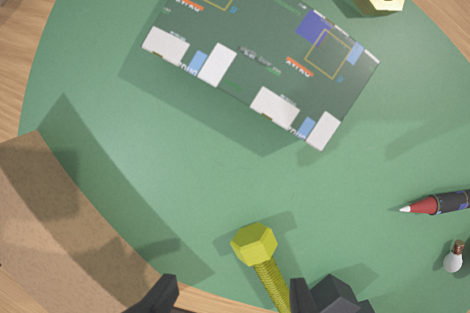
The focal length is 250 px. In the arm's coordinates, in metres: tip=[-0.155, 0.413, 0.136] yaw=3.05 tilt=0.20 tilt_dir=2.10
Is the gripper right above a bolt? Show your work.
Bolt: at (259, 249)
Spot straight below the gripper: (233, 200)
Gap right in the image ≈ 0.015 m
Gap up in the image ≈ -0.023 m
Image right, in the arm's axes = (cos(yaw), sin(yaw)) = (cos(3.05), sin(3.05)) = (-0.996, 0.091)
Image up, in the arm's axes = (-sin(yaw), cos(yaw)) = (-0.091, -0.996)
Move = gap right × image right + gap up × image up = 0.015 × (-0.996, 0.091) + (-0.023) × (-0.091, -0.996) = (-0.013, 0.024) m
Target = tip + move = (-0.155, 0.413) + (-0.013, 0.024) = (-0.168, 0.437) m
Length of the move = √((-0.013)² + 0.024²) = 0.027 m
Lined up (within 0.02 m)? 0.027 ≥ 0.02, so no
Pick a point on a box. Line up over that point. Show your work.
Box: at (262, 48)
Spot straight below the gripper: (233, 200)
Gap right in the image ≈ 0.018 m
Gap up in the image ≈ 0.089 m
Image right, in the arm's axes = (cos(yaw), sin(yaw)) = (cos(3.05), sin(3.05)) = (-0.996, 0.091)
Image up, in the arm's axes = (-sin(yaw), cos(yaw)) = (-0.091, -0.996)
Move = gap right × image right + gap up × image up = 0.018 × (-0.996, 0.091) + 0.089 × (-0.091, -0.996) = (-0.026, -0.087) m
Target = tip + move = (-0.155, 0.413) + (-0.026, -0.087) = (-0.181, 0.326) m
Length of the move = √((-0.026)² + (-0.087)²) = 0.091 m
Lined up before moving (within 0.02 m)? 0.091 ≥ 0.02, so no
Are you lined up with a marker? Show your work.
Marker: at (455, 201)
Spot straight below the gripper: (233, 200)
Gap right in the image ≈ 0.179 m
Gap up in the image ≈ -0.009 m
Image right, in the arm's axes = (cos(yaw), sin(yaw)) = (cos(3.05), sin(3.05)) = (-0.996, 0.091)
Image up, in the arm's axes = (-sin(yaw), cos(yaw)) = (-0.091, -0.996)
Move = gap right × image right + gap up × image up = 0.179 × (-0.996, 0.091) + (-0.009) × (-0.091, -0.996) = (-0.177, 0.025) m
Target = tip + move = (-0.155, 0.413) + (-0.177, 0.025) = (-0.332, 0.438) m
Length of the move = √((-0.177)² + 0.025²) = 0.179 m
Lined up (within 0.02 m)? 0.179 ≥ 0.02, so no
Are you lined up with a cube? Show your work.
Cube: at (334, 299)
Spot straight below the gripper: (233, 200)
Gap right in the image ≈ 0.070 m
Gap up in the image ≈ -0.076 m
Image right, in the arm's axes = (cos(yaw), sin(yaw)) = (cos(3.05), sin(3.05)) = (-0.996, 0.091)
Image up, in the arm's axes = (-sin(yaw), cos(yaw)) = (-0.091, -0.996)
Move = gap right × image right + gap up × image up = 0.070 × (-0.996, 0.091) + (-0.076) × (-0.091, -0.996) = (-0.063, 0.082) m
Target = tip + move = (-0.155, 0.413) + (-0.063, 0.082) = (-0.218, 0.495) m
Length of the move = √((-0.063)² + 0.082²) = 0.103 m
Lined up (within 0.02 m)? 0.103 ≥ 0.02, so no
